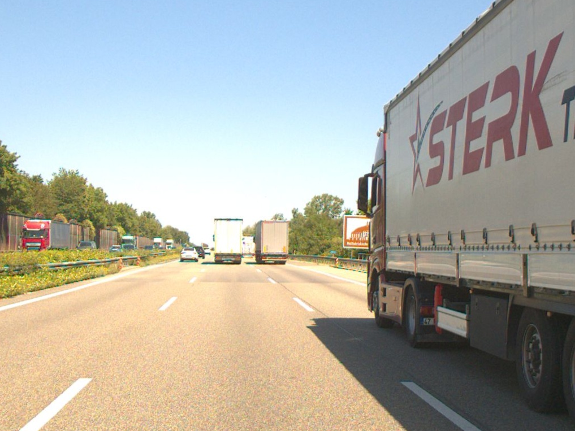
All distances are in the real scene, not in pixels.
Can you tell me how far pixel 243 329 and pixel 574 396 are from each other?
31.9 feet

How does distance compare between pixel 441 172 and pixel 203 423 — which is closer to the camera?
pixel 203 423

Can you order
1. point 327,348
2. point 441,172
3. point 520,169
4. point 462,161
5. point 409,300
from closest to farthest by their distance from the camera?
1. point 520,169
2. point 462,161
3. point 441,172
4. point 327,348
5. point 409,300

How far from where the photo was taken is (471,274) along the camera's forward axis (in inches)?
433

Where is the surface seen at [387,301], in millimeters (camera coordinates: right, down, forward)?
(1868, 1542, 17234)

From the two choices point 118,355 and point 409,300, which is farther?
point 409,300

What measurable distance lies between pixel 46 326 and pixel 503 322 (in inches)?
409

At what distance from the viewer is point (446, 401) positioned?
9.14 metres

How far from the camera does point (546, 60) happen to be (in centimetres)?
841

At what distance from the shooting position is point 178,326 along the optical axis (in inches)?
704

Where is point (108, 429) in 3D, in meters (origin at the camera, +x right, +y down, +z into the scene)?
(-1.50, 1.72, 7.58)

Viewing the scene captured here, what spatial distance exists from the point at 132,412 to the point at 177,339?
6782mm

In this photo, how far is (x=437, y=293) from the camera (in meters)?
13.0

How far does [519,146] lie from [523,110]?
0.34m

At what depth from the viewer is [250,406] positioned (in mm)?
8779

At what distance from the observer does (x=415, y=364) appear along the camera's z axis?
1221 cm

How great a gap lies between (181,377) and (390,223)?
23.5 ft

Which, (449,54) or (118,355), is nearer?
(449,54)

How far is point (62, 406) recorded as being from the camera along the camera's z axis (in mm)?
8664

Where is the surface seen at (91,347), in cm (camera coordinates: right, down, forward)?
(-303, 194, 1401)

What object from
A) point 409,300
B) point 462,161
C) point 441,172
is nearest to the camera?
point 462,161

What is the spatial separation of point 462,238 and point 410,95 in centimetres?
390

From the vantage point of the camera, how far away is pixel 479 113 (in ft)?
34.5
